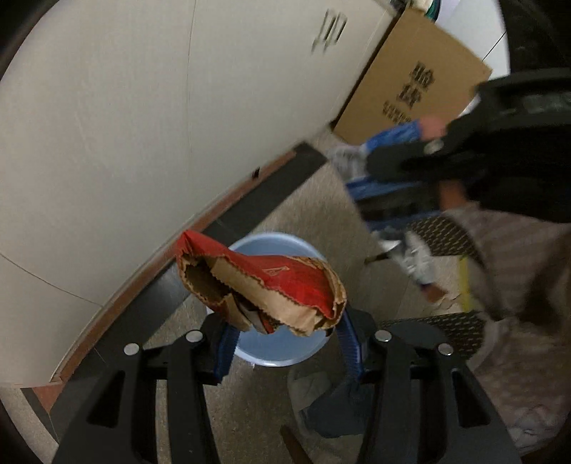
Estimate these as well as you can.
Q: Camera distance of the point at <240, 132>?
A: ~482 mm
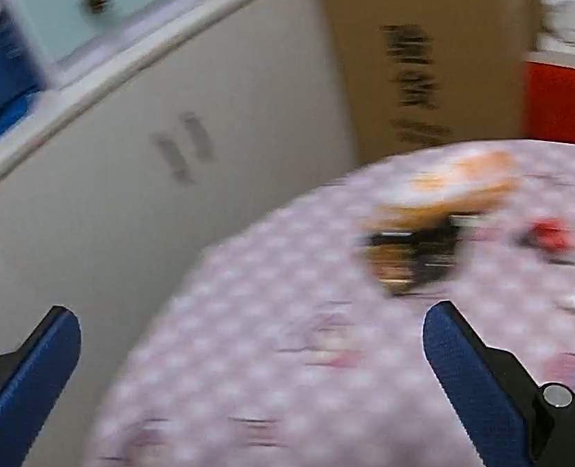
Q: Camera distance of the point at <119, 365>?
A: ~840 mm
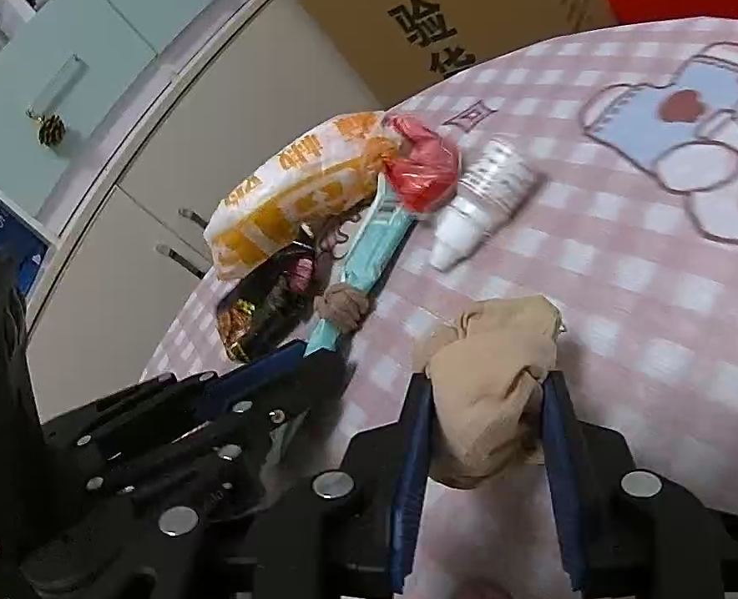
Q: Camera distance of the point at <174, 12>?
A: ~821 mm
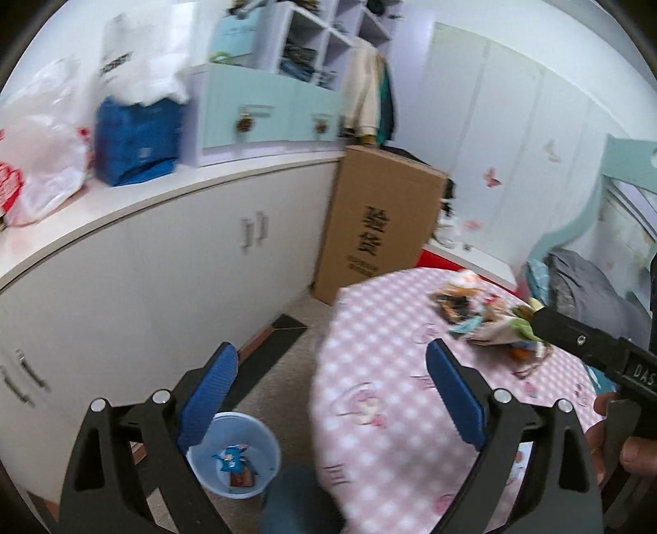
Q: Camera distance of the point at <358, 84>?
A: ~925 mm
